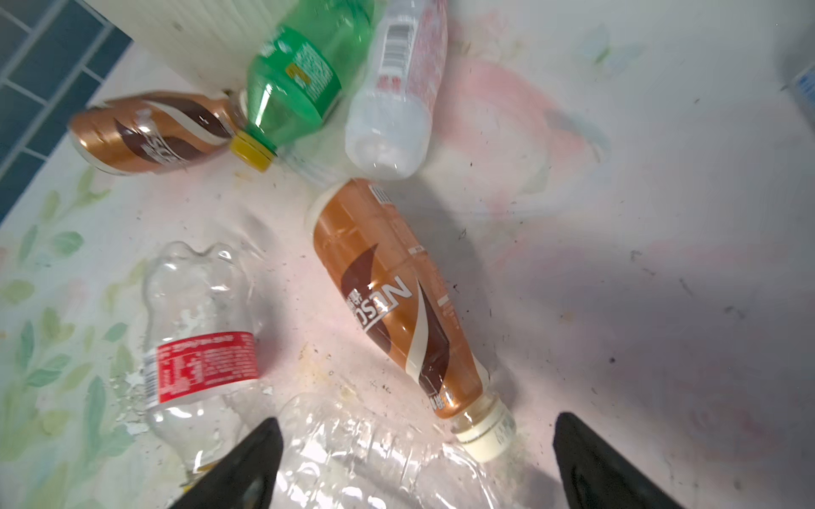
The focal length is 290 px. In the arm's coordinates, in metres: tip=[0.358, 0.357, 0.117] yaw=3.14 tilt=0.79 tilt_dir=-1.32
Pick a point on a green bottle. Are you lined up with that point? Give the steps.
Green bottle: pixel (312, 55)
Spot straight below the gripper: (440, 403)
Error right in the picture ≈ -0.085 m
Error up in the picture ≈ 0.224 m
Picture right, in the arm's axes = (cos(yaw), sin(yaw)) = (cos(3.14), sin(3.14)) = (-1.000, 0.002)
Picture up, in the arm's axes = (-sin(yaw), cos(yaw)) = (-0.002, -1.000)
Move = error right × picture right + error up × picture up = -0.085 × (-1.000, 0.002) + 0.224 × (-0.002, -1.000) = (0.085, -0.224) m
Goal = tip + move = (0.358, 0.357) + (0.085, -0.224) = (0.443, 0.133) m
Length of the move = √(0.085² + (-0.224)²) = 0.240 m
Lined up (within 0.02 m)? 0.240 ≥ 0.02, so no
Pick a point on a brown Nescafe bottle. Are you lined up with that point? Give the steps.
Brown Nescafe bottle: pixel (154, 131)
Spot straight below the gripper: (440, 403)
Error right in the picture ≈ -0.235 m
Error up in the picture ≈ 0.195 m
Picture right, in the arm's axes = (cos(yaw), sin(yaw)) = (cos(3.14), sin(3.14)) = (-1.000, 0.002)
Picture up, in the arm's axes = (-sin(yaw), cos(yaw)) = (-0.002, -1.000)
Move = error right × picture right + error up × picture up = -0.235 × (-1.000, 0.002) + 0.195 × (-0.002, -1.000) = (0.235, -0.195) m
Goal = tip + move = (0.358, 0.357) + (0.235, -0.195) = (0.593, 0.162) m
Length of the move = √(0.235² + (-0.195)²) = 0.305 m
Lined up (within 0.02 m)? 0.305 ≥ 0.02, so no
